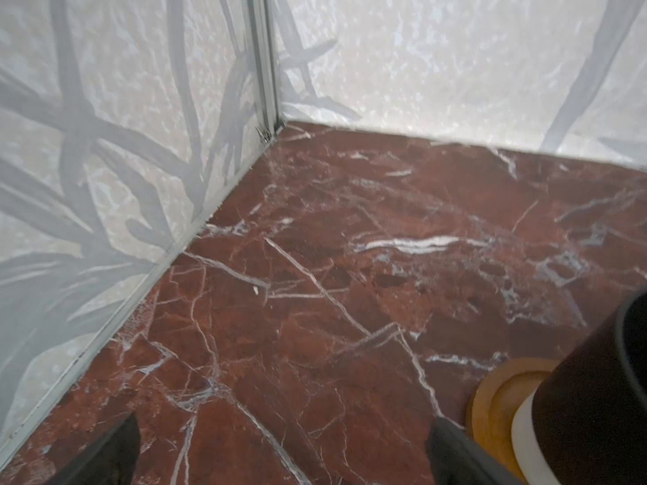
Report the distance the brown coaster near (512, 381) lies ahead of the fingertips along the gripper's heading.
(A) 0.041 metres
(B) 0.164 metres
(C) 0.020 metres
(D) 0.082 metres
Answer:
D
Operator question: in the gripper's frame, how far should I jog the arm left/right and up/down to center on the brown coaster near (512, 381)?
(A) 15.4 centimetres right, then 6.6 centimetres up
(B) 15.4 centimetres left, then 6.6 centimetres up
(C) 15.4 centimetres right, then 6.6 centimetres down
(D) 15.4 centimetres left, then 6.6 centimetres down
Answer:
C
